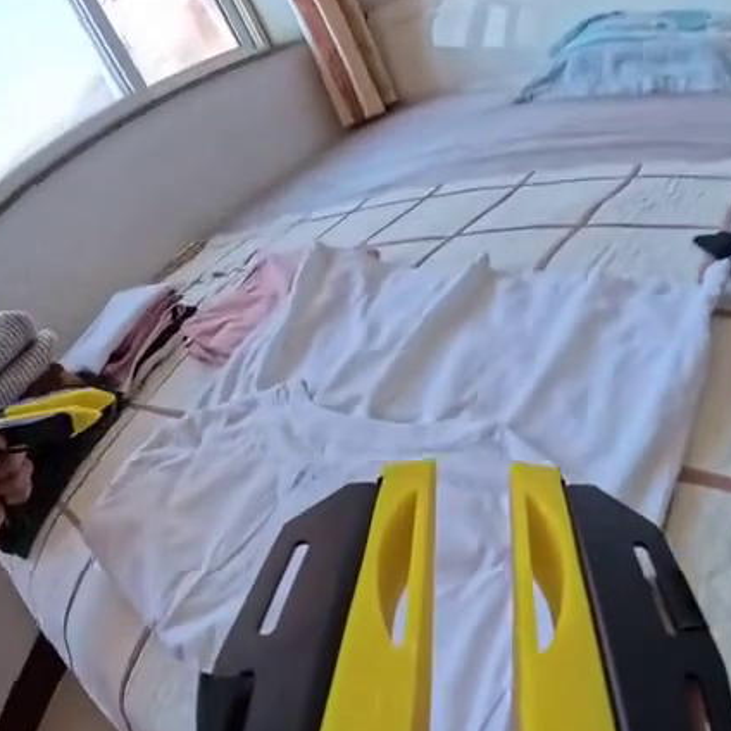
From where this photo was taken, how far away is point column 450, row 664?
Around 9.9 inches.
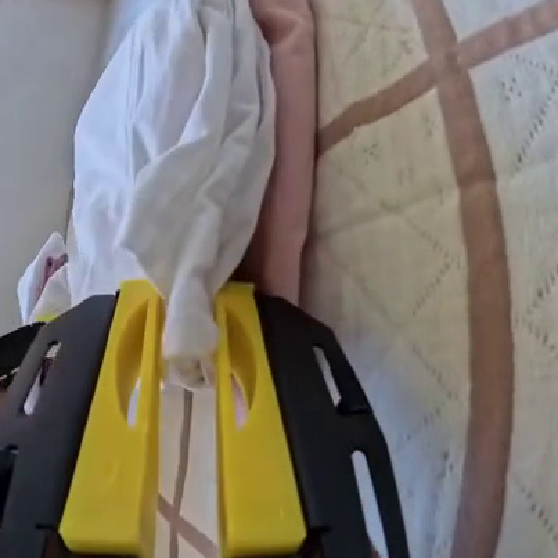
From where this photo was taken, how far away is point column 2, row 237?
Around 41.6 inches.
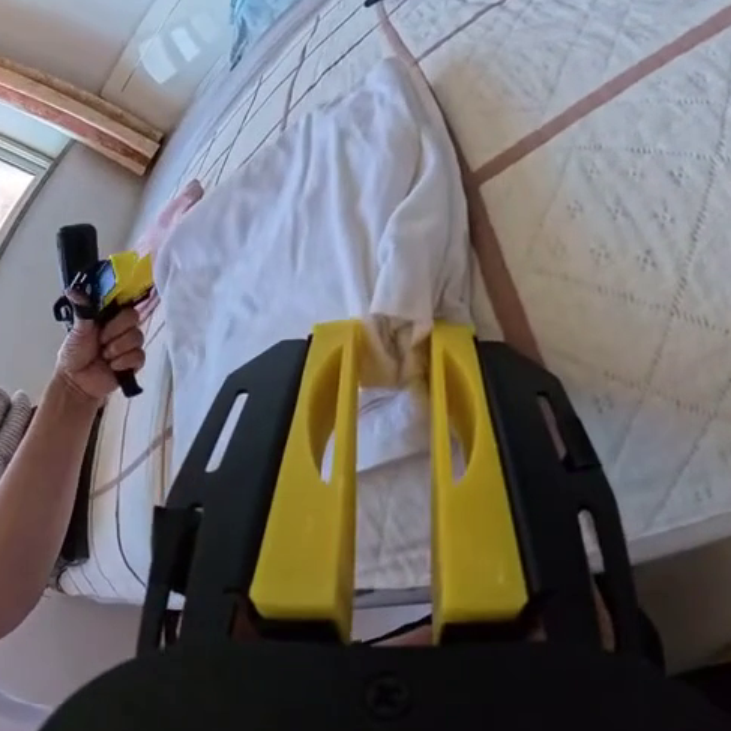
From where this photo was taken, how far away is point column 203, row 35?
Around 69.2 inches.
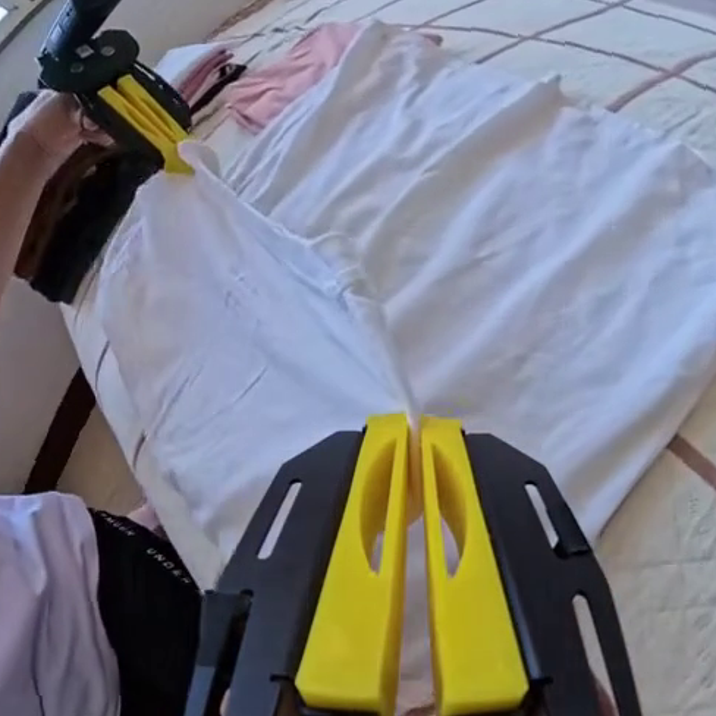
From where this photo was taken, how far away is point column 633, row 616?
Around 7.3 inches.
